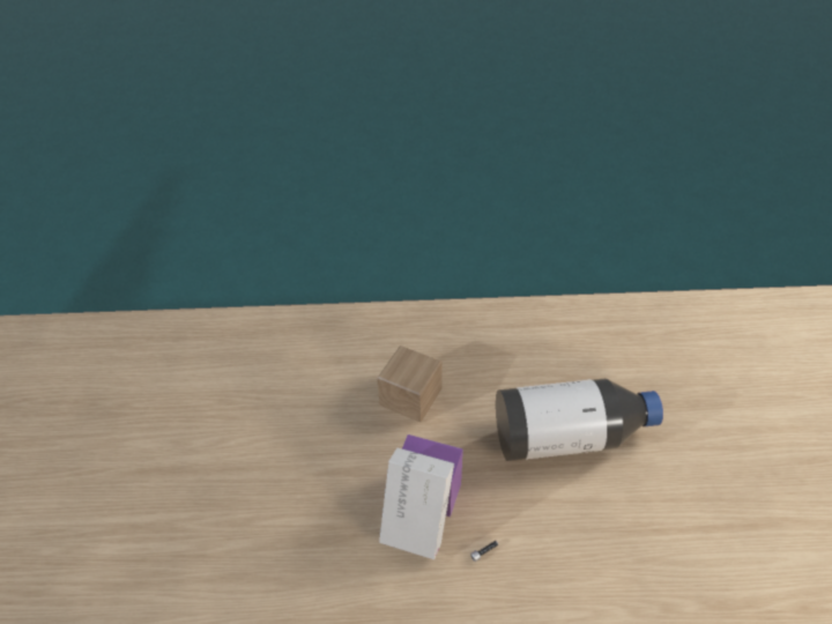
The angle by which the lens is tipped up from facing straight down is 44 deg.
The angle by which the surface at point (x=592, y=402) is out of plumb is 76 deg.
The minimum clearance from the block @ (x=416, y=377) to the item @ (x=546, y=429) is 56 millimeters.
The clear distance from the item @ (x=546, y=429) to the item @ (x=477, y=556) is 66 millimeters.
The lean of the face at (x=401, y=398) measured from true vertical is 0 deg.
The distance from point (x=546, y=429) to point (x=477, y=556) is 113 millimeters.
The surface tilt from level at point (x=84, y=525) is 0 deg.
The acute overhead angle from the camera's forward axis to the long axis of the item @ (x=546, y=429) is 84 deg.
